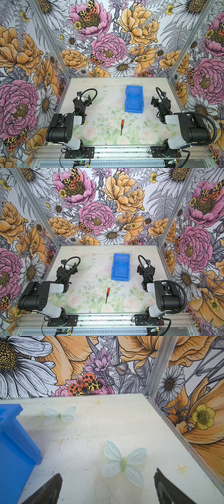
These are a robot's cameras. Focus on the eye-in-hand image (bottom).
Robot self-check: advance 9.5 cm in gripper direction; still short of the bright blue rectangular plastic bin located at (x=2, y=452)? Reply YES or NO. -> NO
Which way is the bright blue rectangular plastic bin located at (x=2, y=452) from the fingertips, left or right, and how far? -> Roughly 0.145 m to the left for the bright blue rectangular plastic bin located at (x=2, y=452).
